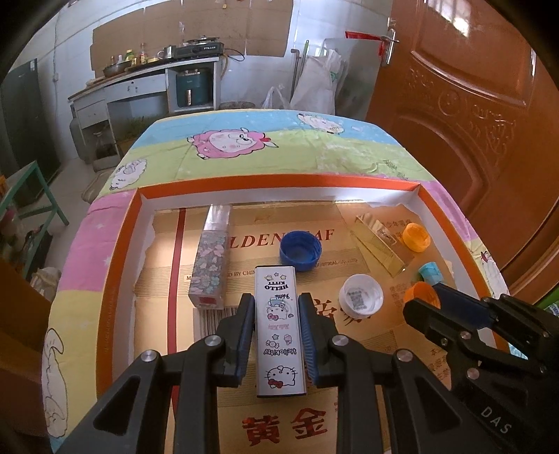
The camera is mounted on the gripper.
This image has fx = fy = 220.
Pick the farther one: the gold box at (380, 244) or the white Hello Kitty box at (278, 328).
The gold box.

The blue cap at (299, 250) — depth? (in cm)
Approx. 16 cm.

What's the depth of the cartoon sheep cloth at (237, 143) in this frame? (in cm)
Approx. 28 cm.

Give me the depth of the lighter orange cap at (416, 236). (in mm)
Approx. 178 mm.

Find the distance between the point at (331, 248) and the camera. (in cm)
Approx. 17 cm.

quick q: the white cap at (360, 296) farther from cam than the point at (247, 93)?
No.

